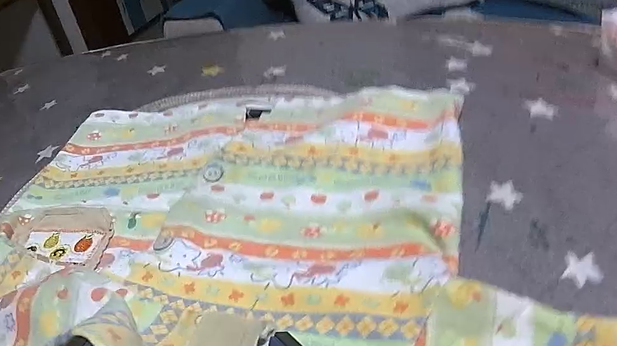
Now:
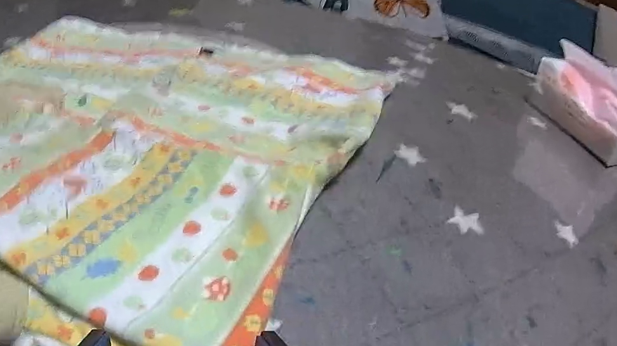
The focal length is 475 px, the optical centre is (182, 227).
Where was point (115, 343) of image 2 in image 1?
out of view
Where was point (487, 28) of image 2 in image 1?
out of view
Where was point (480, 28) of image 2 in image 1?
out of view
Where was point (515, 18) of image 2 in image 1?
out of view
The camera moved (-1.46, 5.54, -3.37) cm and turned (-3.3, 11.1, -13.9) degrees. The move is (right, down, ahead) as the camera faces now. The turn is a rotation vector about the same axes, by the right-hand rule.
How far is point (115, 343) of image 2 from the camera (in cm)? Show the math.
Same point in image 1: out of view, so can't triangulate
Depth ≈ 17.5 cm
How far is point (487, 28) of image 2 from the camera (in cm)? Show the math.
Same point in image 1: out of view, so can't triangulate
Depth ≈ 137.5 cm
